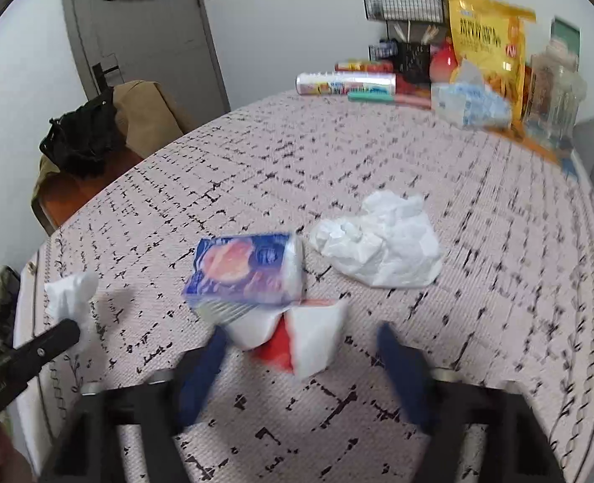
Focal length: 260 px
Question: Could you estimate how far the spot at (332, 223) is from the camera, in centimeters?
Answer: 16.0 cm

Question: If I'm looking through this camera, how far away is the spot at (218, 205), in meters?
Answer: 0.242 m

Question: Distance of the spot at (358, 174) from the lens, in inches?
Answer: 9.6 in

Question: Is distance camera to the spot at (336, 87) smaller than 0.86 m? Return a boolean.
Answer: true

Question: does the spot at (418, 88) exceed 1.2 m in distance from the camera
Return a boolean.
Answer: false

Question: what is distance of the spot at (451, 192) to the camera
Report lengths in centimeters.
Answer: 21.1 cm

